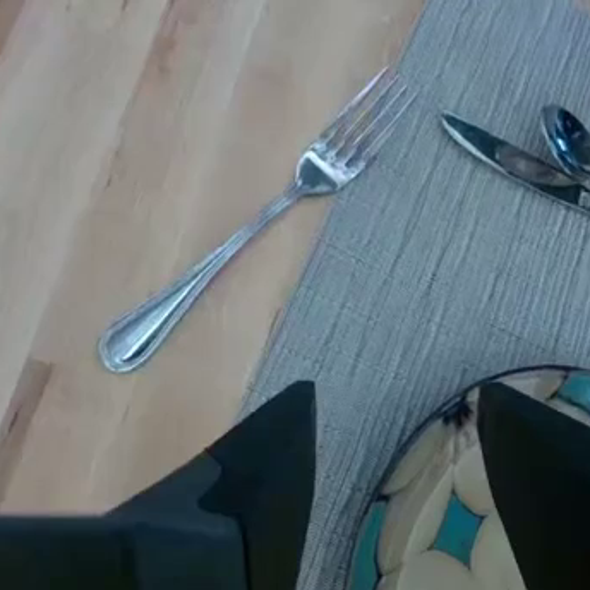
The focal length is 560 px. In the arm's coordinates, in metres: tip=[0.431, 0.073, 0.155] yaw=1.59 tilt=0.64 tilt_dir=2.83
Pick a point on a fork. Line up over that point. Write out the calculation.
Fork: at (252, 232)
Going straight down, the gripper lands at: (299, 437)
Error right in the picture ≈ -0.026 m
Error up in the picture ≈ 0.097 m
Picture right, in the arm's axes = (cos(yaw), sin(yaw)) = (cos(1.59), sin(1.59)) = (-0.019, 1.000)
Picture up, in the arm's axes = (-sin(yaw), cos(yaw)) = (-1.000, -0.019)
Move = error right × picture right + error up × picture up = -0.026 × (-0.019, 1.000) + 0.097 × (-1.000, -0.019) = (-0.097, -0.028) m
New position = tip + move = (0.431, 0.073) + (-0.097, -0.028) = (0.334, 0.045) m
Length of the move = √((-0.097)² + (-0.028)²) = 0.101 m
Lined up to begin with (within 0.02 m)? 0.101 ≥ 0.02, so no
